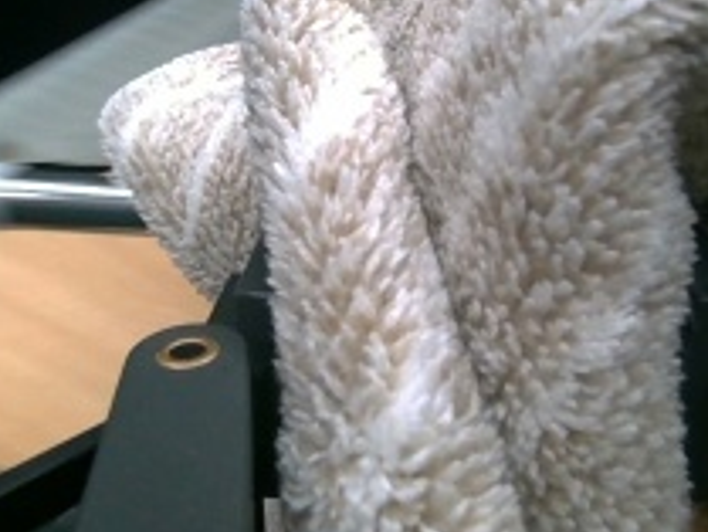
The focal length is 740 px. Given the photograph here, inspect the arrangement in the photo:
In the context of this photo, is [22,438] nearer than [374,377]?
No

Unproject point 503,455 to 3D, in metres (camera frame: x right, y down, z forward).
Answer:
(0.014, 0.018, 0.069)

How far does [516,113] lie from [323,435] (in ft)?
0.117

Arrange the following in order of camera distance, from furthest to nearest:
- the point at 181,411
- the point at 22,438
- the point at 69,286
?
the point at 69,286
the point at 22,438
the point at 181,411

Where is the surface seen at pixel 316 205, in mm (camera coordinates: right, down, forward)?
(-4, -6, 75)

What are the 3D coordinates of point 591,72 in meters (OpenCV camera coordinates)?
(0.022, -0.018, 0.064)

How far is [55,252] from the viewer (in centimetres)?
49.9

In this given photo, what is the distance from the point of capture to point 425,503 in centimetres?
6.6

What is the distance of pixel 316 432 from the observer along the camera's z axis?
0.236ft

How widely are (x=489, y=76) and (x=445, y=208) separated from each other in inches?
0.55

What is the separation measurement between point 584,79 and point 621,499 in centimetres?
3.9

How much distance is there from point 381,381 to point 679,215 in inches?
1.27

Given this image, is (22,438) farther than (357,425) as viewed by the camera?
Yes

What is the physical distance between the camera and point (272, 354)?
79 mm

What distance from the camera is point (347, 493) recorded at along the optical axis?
68 millimetres

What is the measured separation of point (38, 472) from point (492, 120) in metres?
0.053

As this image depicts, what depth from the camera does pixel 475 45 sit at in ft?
0.238

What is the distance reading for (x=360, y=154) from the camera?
2.99 inches

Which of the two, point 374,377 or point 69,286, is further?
point 69,286

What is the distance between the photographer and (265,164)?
8.2 centimetres

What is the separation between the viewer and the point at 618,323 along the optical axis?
0.067 meters

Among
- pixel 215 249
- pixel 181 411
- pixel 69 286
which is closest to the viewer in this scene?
pixel 181 411

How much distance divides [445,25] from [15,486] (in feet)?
0.198
